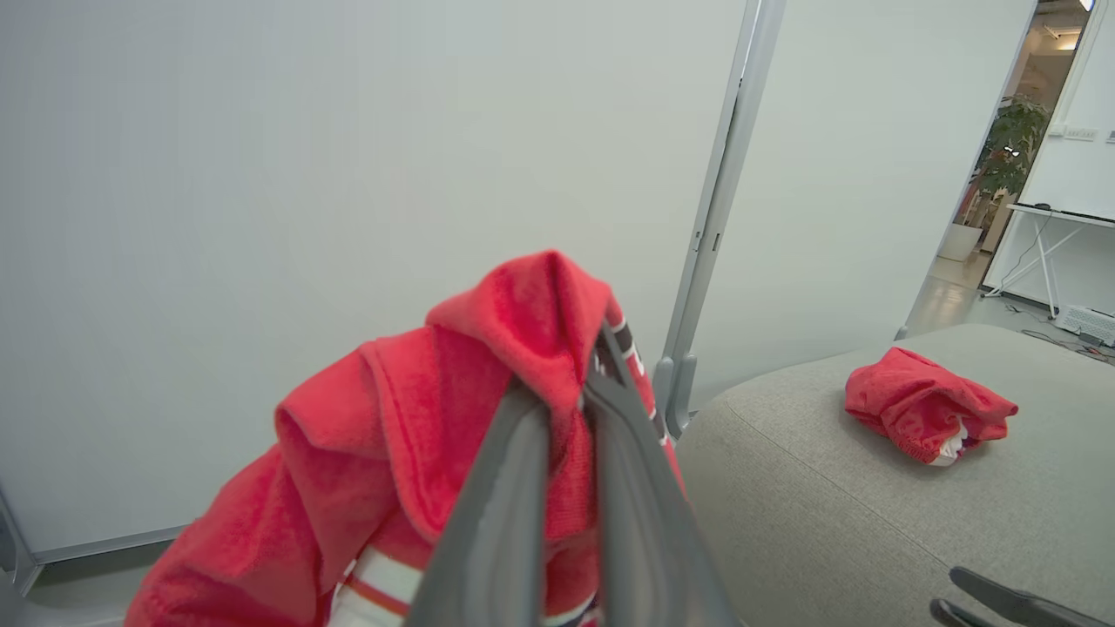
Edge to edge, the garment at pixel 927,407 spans 9.3 centimeters.
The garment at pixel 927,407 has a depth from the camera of 41.3 centimeters.
